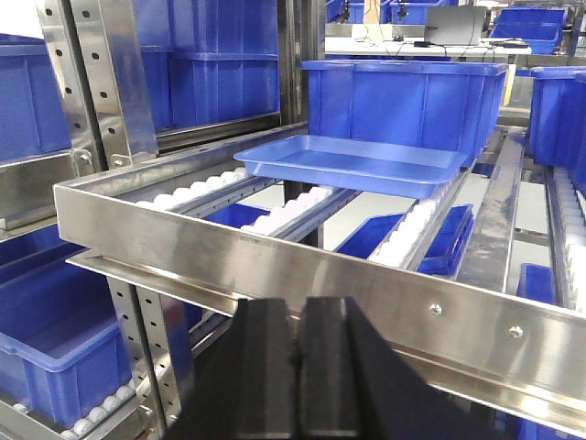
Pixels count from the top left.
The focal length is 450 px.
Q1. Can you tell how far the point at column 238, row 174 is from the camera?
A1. 28.4 in

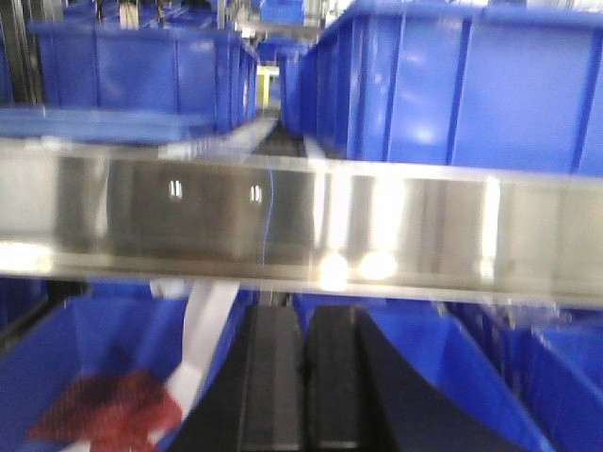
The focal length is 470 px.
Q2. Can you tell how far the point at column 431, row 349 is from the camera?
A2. 40.4 in

